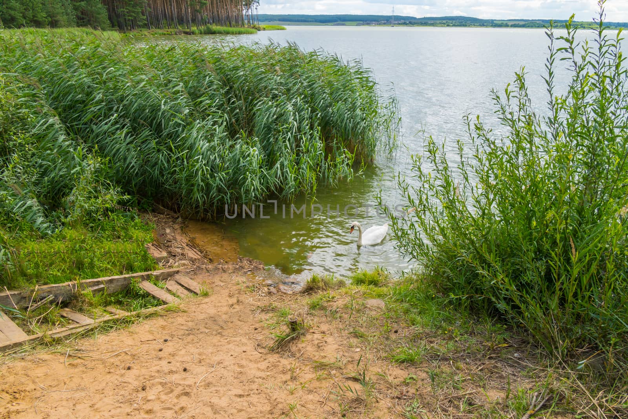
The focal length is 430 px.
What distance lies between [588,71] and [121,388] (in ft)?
12.5

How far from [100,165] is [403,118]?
412 inches

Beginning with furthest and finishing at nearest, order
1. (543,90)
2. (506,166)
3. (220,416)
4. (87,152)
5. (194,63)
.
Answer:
1. (543,90)
2. (194,63)
3. (87,152)
4. (506,166)
5. (220,416)

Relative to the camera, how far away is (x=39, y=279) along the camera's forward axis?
404cm

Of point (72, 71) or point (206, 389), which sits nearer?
point (206, 389)

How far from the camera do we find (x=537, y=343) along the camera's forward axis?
3047 millimetres

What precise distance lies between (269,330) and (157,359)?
3.09 feet

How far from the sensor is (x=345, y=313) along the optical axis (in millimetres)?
3895

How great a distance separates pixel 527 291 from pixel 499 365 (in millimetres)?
677

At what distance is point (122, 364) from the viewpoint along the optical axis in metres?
3.11

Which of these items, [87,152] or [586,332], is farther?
[87,152]

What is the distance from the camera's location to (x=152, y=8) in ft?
132

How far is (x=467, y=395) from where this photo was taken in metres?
2.62

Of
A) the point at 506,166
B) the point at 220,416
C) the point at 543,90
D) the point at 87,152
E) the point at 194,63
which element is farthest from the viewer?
the point at 543,90

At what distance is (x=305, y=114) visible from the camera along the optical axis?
844 cm

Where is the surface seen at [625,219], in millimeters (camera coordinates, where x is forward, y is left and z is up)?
(2617, -1907, -62)

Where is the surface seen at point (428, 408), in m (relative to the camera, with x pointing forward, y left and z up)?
(2.56, -0.68, -1.19)

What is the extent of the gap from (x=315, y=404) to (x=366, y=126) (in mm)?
7529

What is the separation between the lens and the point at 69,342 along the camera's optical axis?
10.9ft

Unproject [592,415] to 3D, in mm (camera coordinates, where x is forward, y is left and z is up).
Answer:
(2363, -1536, -1138)

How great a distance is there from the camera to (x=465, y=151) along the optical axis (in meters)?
11.1

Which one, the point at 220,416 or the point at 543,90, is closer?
the point at 220,416

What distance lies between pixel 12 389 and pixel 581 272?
3.72 m
